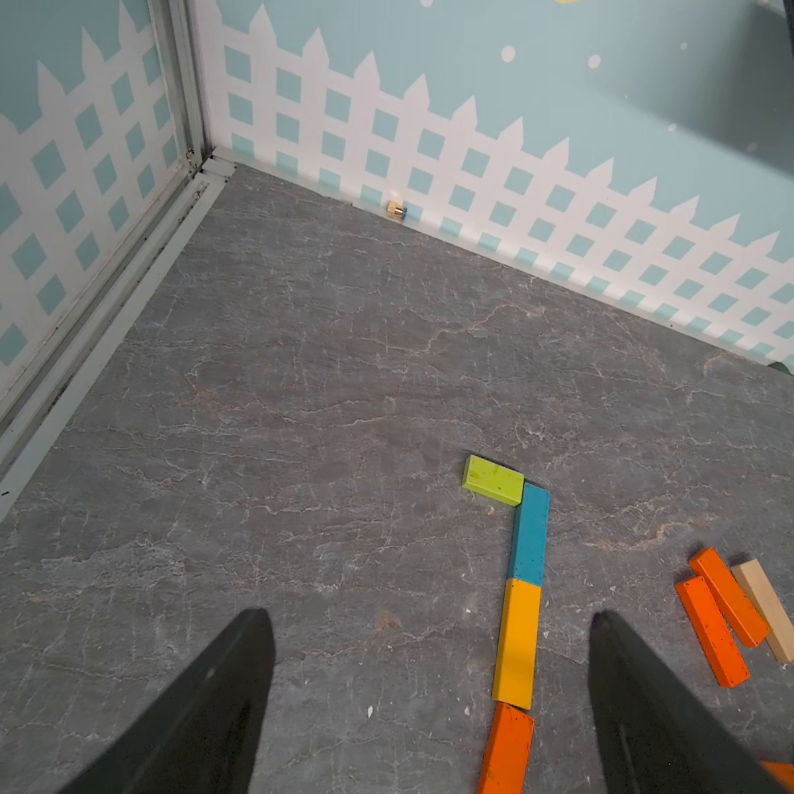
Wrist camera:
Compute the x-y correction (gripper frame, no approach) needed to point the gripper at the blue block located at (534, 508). Right: 107 mm; down: 215 mm.
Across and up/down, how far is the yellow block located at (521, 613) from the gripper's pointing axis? Right: 83 mm; down: 256 mm.
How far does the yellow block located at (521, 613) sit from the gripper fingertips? 336 mm.
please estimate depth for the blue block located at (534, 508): 443 mm.
